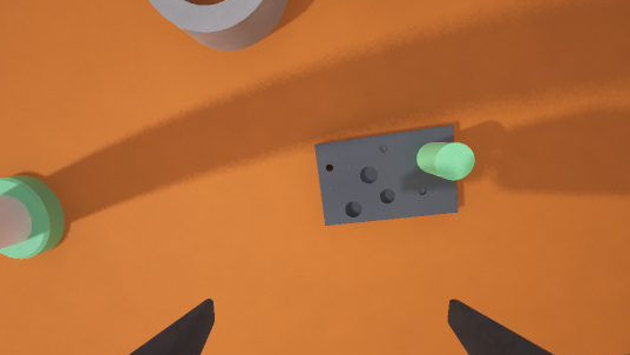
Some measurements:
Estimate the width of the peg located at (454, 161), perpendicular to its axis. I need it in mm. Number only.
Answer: 26
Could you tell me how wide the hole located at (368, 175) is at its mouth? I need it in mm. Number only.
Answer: 15
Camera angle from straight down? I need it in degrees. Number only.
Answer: 8
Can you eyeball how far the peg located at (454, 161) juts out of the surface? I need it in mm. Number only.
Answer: 50
